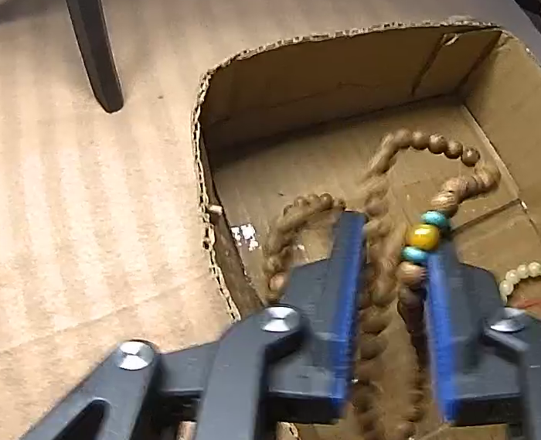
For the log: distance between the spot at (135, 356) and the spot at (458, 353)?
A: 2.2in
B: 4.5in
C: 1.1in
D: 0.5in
A

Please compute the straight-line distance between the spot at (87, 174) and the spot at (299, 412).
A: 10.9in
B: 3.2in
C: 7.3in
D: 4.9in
C

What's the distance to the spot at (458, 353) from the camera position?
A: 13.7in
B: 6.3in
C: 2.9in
C

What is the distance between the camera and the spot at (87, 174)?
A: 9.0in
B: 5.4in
A

